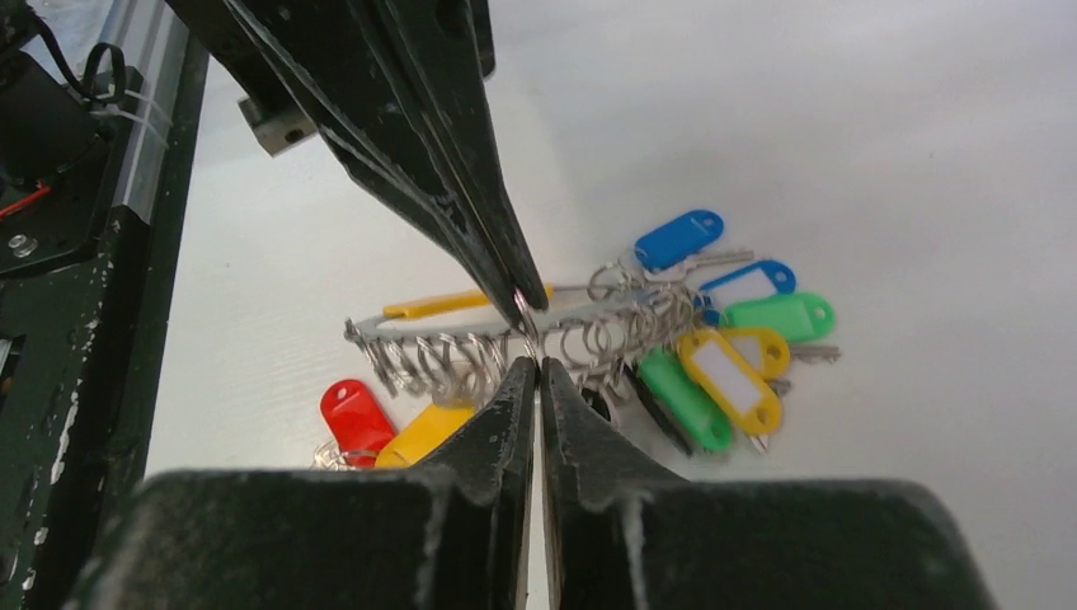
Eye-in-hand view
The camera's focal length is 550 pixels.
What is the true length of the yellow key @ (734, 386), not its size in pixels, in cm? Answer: 4.9
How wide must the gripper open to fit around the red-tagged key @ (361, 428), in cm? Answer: 2.3
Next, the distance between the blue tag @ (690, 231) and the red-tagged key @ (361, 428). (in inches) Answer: 7.0
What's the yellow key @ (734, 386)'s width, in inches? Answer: 0.8
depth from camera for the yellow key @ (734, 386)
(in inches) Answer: 8.3
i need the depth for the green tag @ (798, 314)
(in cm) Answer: 23.7
